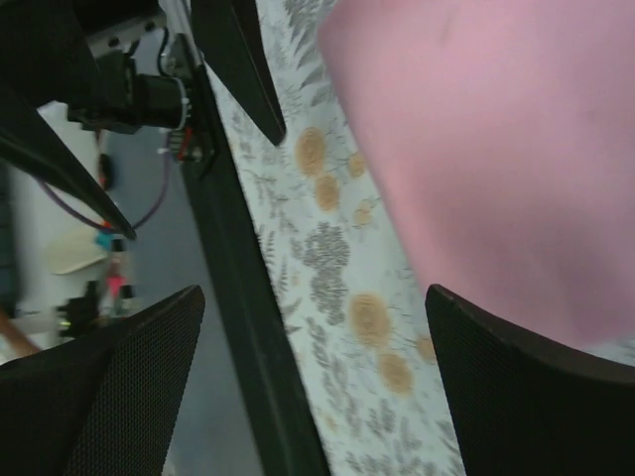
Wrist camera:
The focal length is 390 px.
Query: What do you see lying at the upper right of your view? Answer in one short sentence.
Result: It looks like a piece of pink fabric lying flat.
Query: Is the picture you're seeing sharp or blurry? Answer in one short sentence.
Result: The picture is rather blurry, especially in the background on the left.
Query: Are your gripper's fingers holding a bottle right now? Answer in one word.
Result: No
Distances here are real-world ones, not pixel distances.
Query: Please compute the straight-line distance between the spot at (52, 275) and the spot at (495, 25). Round it.
Result: 94 inches
